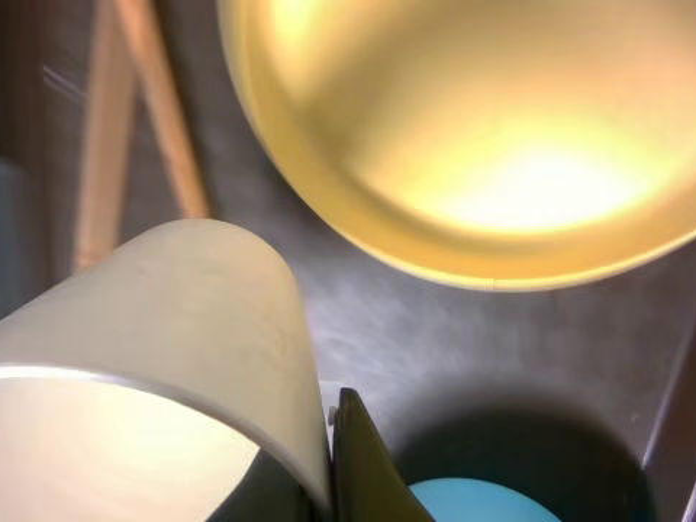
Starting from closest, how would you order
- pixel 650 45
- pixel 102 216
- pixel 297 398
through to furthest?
pixel 297 398 < pixel 650 45 < pixel 102 216

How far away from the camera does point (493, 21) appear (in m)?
0.161

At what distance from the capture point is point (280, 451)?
6.4cm

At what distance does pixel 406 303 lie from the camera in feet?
0.640

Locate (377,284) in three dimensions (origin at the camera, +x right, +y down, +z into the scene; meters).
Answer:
(0.012, 0.010, 0.196)

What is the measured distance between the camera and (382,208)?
0.182 meters

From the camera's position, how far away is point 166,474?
11.6cm

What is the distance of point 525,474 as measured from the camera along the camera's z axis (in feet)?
0.664

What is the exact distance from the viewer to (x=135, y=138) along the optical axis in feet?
0.662

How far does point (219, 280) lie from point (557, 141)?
0.424ft

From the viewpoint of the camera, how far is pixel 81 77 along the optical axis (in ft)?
0.657

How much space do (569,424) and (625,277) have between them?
2.47 inches

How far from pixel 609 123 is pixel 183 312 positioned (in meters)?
0.152

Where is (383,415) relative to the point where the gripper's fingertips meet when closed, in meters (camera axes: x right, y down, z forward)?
(0.022, 0.034, 0.115)

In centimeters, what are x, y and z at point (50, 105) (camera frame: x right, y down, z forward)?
(-13.7, -7.2, 20.7)

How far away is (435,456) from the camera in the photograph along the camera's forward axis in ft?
0.688

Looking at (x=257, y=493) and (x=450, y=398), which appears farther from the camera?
(x=450, y=398)

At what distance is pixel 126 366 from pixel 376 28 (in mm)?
151

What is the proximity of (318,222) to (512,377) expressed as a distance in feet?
0.329

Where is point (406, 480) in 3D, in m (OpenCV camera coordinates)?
(0.026, 0.100, 0.216)

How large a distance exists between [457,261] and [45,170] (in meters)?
0.194

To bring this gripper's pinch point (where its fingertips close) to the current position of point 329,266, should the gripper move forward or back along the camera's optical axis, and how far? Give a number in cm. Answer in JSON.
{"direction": "forward", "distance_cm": 10.3}

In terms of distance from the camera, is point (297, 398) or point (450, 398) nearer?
point (297, 398)

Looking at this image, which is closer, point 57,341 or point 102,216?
point 57,341

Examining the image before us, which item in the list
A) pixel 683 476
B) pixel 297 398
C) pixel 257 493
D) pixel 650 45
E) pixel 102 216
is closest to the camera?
pixel 257 493

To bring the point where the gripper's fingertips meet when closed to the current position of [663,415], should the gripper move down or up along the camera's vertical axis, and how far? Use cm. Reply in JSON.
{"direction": "down", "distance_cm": 2.4}

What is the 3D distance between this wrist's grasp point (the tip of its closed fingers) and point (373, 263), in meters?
0.106
